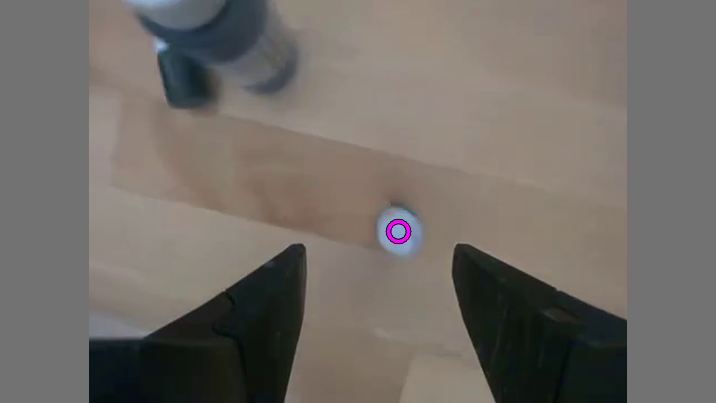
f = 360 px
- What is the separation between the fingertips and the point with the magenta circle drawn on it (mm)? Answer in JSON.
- {"answer_mm": 50}
